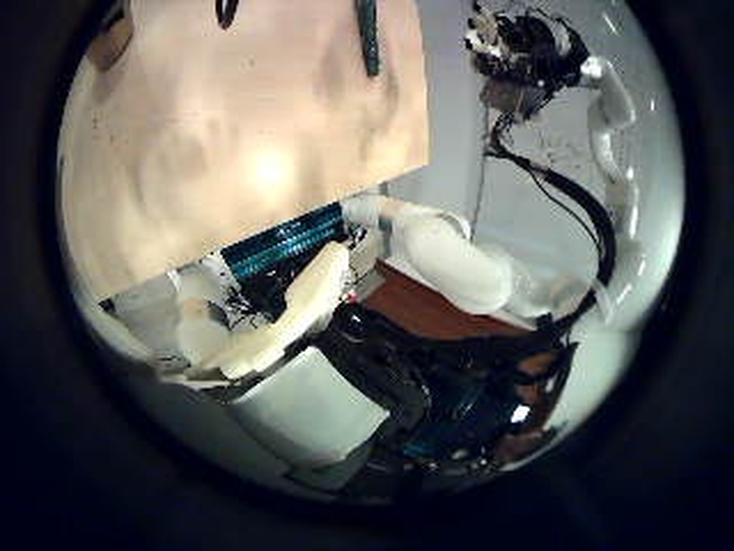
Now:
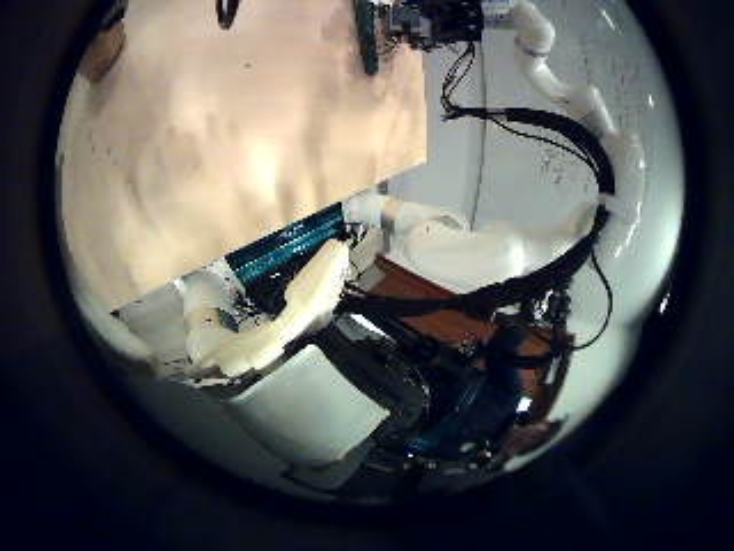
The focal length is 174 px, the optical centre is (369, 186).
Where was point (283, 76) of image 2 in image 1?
[284, 76]
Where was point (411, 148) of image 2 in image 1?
[413, 149]
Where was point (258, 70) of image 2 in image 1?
[258, 69]
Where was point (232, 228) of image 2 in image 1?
[232, 225]
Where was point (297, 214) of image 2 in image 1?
[295, 213]
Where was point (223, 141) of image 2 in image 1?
[224, 137]
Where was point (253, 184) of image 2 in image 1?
[252, 181]
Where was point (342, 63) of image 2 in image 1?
[344, 63]
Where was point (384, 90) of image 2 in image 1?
[386, 91]
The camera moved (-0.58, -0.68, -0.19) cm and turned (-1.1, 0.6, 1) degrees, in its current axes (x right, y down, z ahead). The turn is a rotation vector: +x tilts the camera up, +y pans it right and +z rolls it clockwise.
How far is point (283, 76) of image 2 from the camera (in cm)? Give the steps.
Same point in image 1: (284, 76)
Lens distortion: too large to triangulate
Estimated depth ≈ 27.0 cm
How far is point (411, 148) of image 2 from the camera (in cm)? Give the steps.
Same point in image 1: (413, 149)
Lens distortion: small
Corrected for the turn = (413, 149) rotated by (1.1, -0.6, -1) degrees = (411, 145)
Parallax in y = 145 - 148 = -3 px, too small to triangulate
Estimated depth ≈ 64.1 cm
